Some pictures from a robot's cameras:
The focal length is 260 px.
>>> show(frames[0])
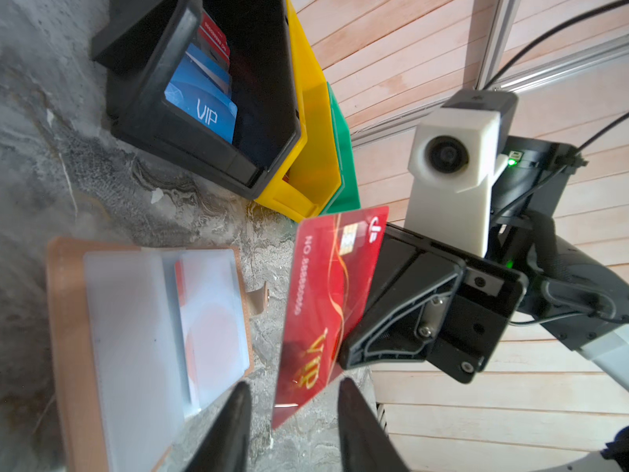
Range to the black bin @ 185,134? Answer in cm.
15.3
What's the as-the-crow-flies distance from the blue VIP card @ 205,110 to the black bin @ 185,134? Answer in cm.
6.0
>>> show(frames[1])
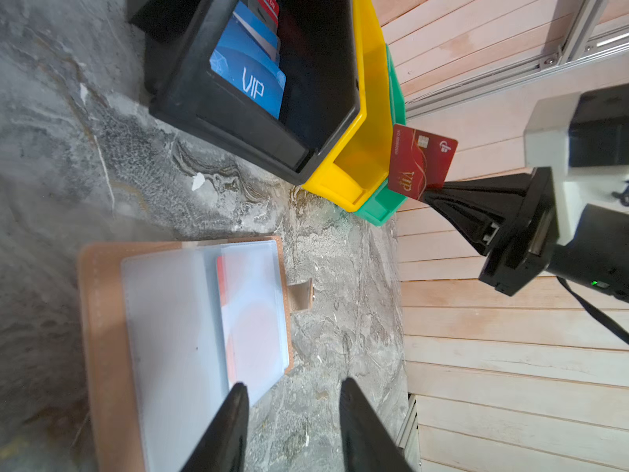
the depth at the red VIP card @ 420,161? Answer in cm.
25.9
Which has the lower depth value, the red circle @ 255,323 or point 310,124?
red circle @ 255,323
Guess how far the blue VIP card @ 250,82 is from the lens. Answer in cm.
17.8
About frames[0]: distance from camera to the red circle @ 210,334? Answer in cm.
17.7
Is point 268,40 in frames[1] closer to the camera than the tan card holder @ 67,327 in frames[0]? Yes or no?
No
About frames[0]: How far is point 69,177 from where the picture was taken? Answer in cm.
12.5
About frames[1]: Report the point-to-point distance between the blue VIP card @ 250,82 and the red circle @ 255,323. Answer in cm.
15.1
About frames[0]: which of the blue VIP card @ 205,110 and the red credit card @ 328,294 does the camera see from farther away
blue VIP card
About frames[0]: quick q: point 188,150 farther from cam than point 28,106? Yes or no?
Yes
